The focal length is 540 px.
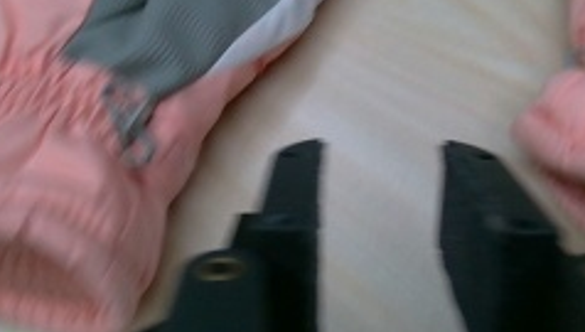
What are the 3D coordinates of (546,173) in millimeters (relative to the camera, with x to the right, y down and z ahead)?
(79, 2, 161)

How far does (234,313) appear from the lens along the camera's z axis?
65 millimetres

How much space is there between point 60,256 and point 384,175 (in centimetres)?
9.7

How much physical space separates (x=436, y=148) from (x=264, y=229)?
112mm

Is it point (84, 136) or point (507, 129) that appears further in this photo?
point (507, 129)

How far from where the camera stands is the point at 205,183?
0.183 metres

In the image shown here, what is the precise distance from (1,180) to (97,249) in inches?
1.22

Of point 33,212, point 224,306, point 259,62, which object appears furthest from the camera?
point 259,62

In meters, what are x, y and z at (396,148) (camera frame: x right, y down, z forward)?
(0.035, -0.006, 0.178)

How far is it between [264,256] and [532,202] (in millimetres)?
41

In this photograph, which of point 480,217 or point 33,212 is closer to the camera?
point 480,217

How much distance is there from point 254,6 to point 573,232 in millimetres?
127

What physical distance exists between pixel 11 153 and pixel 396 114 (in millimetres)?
118

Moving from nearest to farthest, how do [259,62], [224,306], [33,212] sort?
[224,306] → [33,212] → [259,62]

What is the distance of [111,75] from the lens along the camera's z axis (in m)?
0.161

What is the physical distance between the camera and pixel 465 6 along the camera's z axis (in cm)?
20.4

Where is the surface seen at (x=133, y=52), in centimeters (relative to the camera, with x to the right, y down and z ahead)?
(-4.9, -3.5, 16.7)

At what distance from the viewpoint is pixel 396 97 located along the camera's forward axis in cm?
18.8

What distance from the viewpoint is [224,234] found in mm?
172

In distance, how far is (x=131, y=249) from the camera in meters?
0.147

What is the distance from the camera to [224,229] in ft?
0.568

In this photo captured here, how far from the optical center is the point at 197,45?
175 mm

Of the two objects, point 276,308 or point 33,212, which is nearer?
point 276,308
